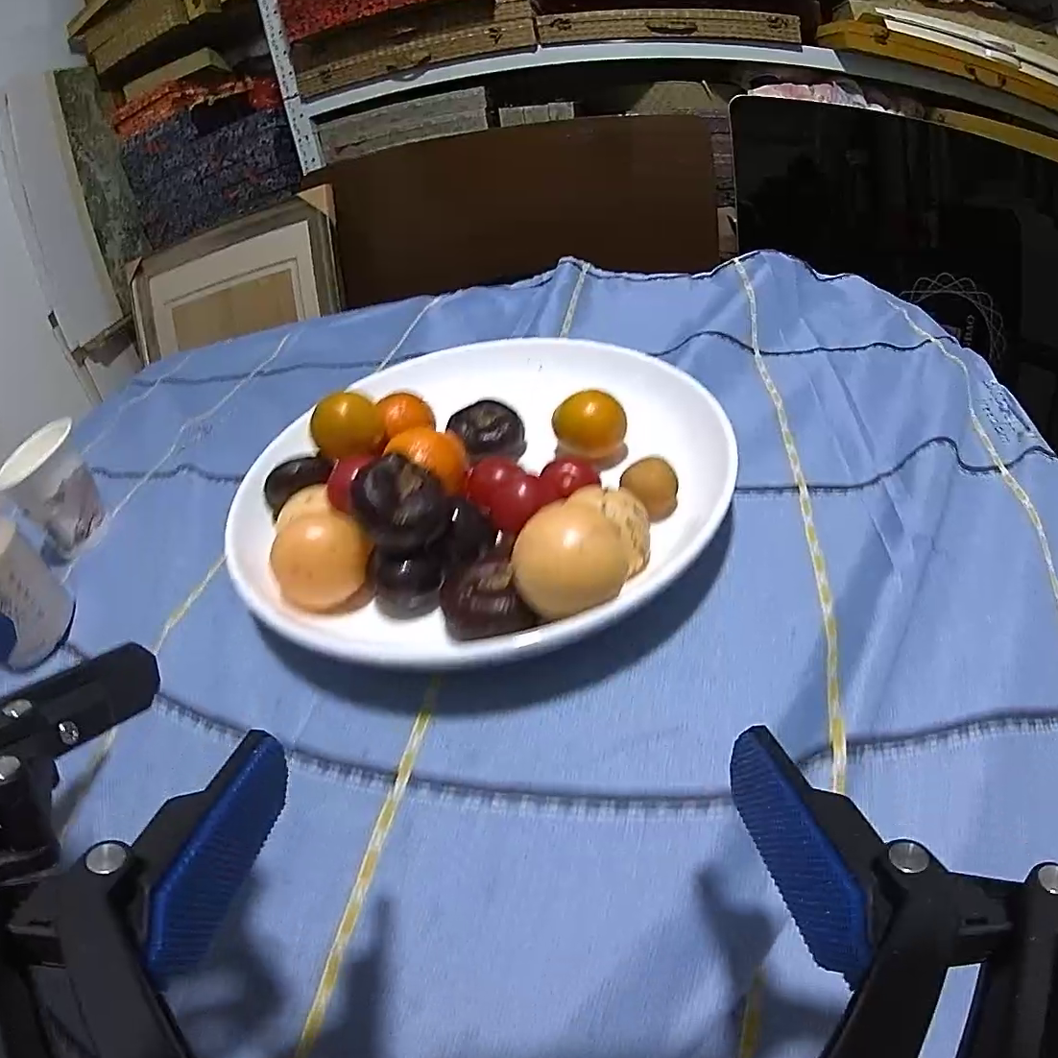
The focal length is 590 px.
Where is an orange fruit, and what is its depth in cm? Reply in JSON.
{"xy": [435, 448], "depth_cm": 26.7}
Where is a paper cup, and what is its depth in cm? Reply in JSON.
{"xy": [45, 475], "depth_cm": 30.4}
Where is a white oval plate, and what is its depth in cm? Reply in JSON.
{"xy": [680, 422], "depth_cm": 29.9}
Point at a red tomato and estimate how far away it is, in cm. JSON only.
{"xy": [563, 475], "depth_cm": 25.3}
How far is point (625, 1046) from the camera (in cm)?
12.8
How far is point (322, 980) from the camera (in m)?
0.154
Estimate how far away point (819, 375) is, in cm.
35.5
